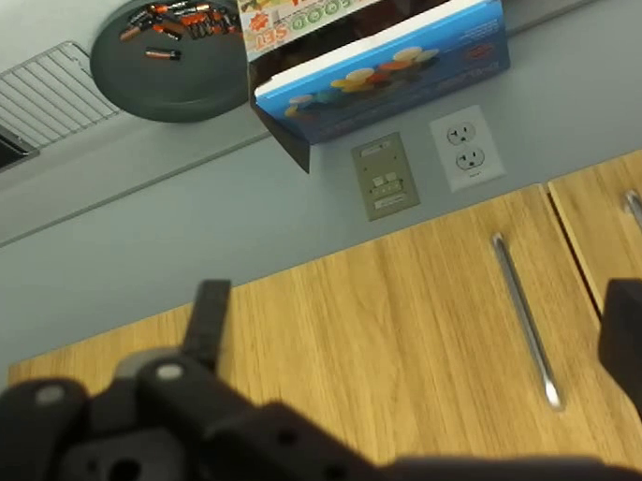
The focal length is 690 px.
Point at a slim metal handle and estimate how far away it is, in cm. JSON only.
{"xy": [497, 239], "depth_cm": 43.5}
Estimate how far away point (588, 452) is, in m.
0.374
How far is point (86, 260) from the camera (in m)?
1.123
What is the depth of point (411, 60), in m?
0.789
